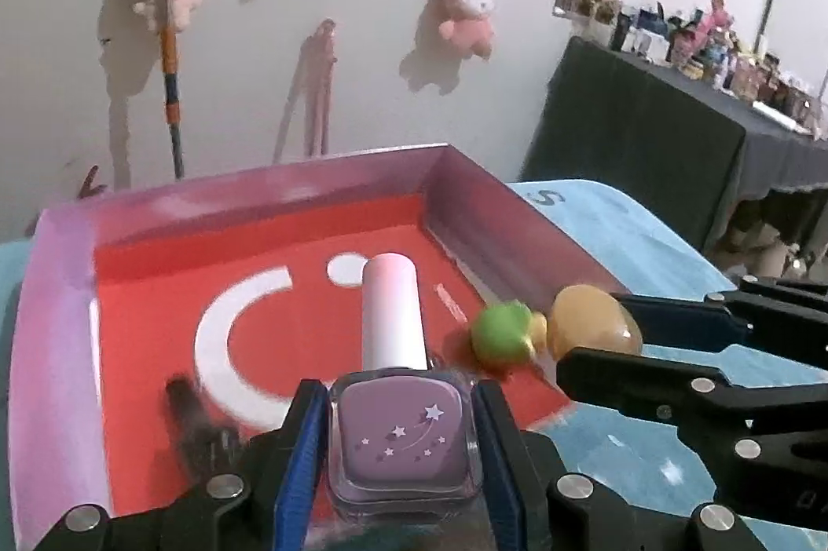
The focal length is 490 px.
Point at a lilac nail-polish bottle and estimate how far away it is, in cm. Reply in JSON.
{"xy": [402, 454], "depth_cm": 10.2}
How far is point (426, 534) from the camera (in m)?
0.191
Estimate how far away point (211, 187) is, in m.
0.304
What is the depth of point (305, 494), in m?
0.088
